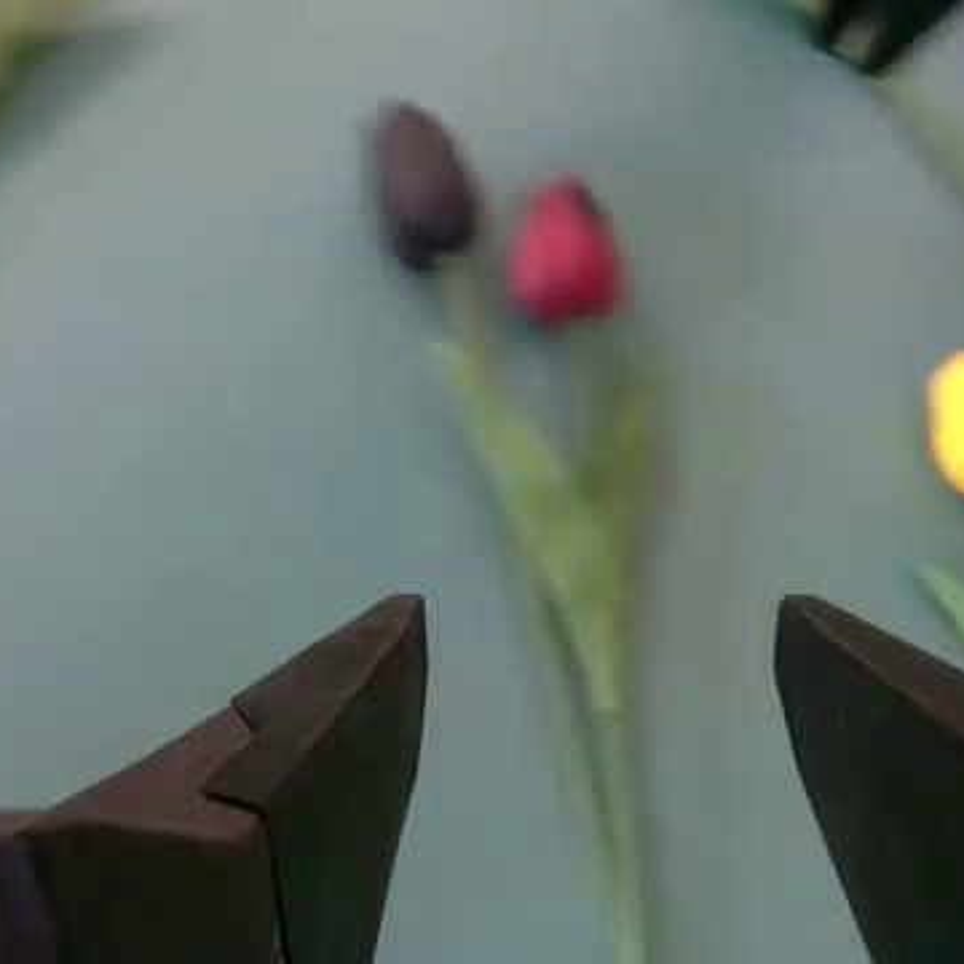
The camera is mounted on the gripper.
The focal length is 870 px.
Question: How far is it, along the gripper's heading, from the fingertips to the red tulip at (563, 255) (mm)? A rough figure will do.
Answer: 158

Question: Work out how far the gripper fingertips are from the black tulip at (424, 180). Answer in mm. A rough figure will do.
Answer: 177

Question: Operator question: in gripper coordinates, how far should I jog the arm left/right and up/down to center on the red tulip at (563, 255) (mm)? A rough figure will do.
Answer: 2 to the left and 33 up

